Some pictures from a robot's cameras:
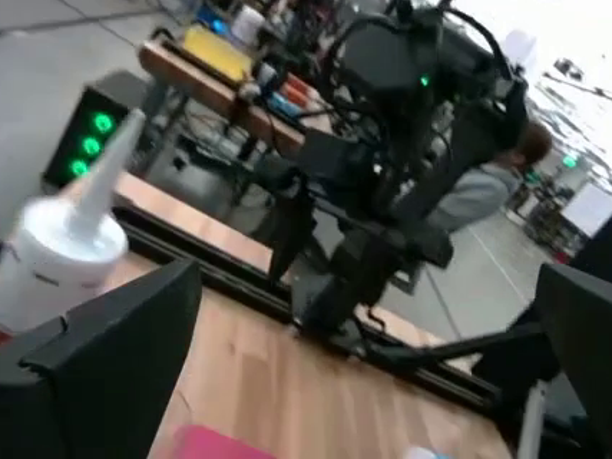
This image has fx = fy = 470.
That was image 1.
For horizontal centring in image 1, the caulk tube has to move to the right.
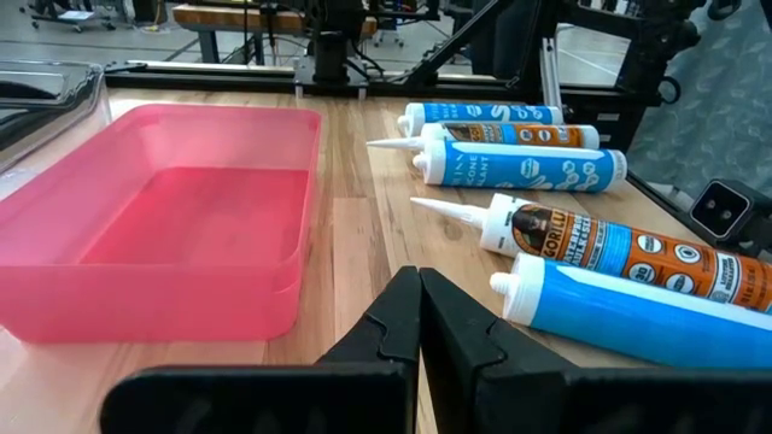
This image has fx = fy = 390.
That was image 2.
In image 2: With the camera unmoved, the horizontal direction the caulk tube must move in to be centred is left.
